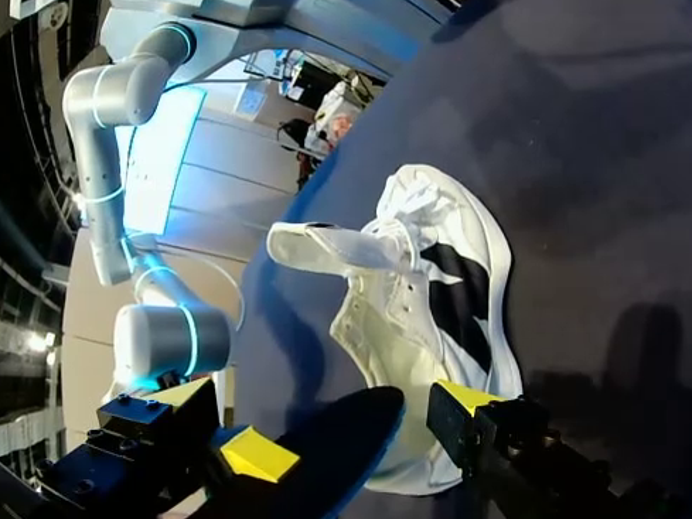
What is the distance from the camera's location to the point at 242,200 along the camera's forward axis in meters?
2.479

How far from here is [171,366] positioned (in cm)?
30.8

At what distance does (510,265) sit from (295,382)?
42.9cm

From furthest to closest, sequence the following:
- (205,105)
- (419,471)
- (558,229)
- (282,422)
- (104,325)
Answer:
(205,105), (104,325), (282,422), (558,229), (419,471)

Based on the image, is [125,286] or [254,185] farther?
[254,185]

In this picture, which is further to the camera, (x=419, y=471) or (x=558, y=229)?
(x=558, y=229)

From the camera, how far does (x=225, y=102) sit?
8.484 feet

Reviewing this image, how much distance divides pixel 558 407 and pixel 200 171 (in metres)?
2.699

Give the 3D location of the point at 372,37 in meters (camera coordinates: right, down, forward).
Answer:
(0.079, -0.559, 0.599)

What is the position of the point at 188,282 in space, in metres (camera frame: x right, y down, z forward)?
(-1.162, 0.161, 2.001)

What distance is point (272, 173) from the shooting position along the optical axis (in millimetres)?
2712

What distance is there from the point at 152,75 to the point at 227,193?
2184 mm

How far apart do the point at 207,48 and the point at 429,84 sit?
53.0 centimetres

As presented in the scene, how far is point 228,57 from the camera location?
56.1cm

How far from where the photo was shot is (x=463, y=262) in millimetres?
208

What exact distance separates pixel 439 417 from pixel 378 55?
83.9cm

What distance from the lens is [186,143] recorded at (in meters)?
1.695

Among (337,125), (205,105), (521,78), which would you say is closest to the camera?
(521,78)

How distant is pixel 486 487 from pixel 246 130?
3.060 metres

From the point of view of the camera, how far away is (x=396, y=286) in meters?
0.184

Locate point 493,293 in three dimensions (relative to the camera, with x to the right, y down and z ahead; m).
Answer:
(0.112, 0.025, 0.207)

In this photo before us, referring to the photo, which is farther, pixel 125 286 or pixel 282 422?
pixel 125 286

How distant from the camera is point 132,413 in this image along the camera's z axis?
58 millimetres
